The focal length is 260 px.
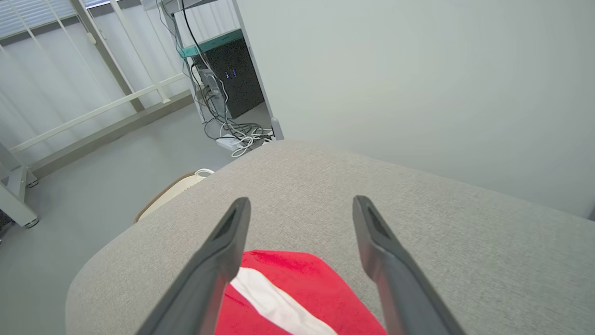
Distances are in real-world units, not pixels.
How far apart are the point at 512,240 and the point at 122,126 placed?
2317 mm

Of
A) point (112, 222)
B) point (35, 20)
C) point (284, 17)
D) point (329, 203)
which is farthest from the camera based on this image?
point (35, 20)

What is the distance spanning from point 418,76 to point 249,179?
428mm

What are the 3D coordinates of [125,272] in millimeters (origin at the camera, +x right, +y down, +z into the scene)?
(-250, 152, 358)

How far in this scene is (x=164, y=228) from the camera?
421 millimetres

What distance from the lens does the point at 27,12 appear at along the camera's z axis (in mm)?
1449

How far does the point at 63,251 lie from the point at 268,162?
1231mm

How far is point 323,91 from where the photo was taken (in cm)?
79.5

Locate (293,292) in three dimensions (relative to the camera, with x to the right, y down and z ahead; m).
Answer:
(-0.004, 0.117, 0.234)

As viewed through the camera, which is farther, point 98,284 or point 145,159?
point 145,159

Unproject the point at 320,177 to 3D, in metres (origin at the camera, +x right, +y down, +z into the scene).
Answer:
(0.037, 0.017, 0.424)

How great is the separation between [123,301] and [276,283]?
0.219 meters

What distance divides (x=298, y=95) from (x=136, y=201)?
3.407ft

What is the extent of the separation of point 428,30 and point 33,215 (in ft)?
6.406

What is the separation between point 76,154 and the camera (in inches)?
71.75

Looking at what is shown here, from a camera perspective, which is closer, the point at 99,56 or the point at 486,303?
the point at 486,303

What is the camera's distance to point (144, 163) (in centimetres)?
161.4

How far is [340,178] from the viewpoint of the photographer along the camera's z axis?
1.346ft

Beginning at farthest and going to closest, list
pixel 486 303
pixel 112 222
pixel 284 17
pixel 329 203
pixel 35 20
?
pixel 35 20 > pixel 112 222 > pixel 284 17 > pixel 329 203 > pixel 486 303

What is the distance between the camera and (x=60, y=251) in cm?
111.7

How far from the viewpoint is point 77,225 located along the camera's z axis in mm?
1246

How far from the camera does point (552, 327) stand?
0.173 metres

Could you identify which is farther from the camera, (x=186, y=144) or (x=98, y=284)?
(x=186, y=144)
